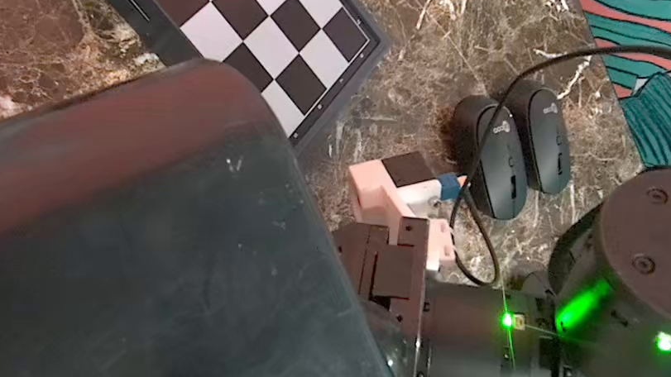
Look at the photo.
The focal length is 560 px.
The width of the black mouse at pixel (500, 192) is 53 mm.
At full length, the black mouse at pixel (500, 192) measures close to 95 mm.
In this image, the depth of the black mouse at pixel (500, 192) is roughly 434 mm.
